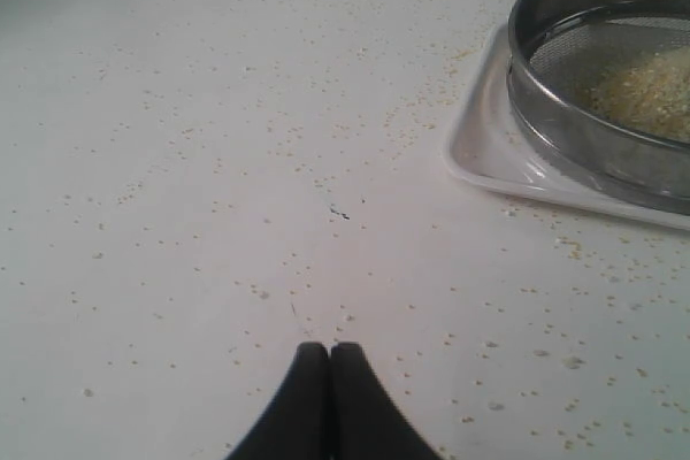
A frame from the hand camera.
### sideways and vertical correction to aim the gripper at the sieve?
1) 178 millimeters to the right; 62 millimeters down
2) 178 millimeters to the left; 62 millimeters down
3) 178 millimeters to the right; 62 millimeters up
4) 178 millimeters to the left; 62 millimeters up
3)

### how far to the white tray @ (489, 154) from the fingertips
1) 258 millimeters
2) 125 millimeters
1)

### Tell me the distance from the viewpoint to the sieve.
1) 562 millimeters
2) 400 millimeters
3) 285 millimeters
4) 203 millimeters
2)

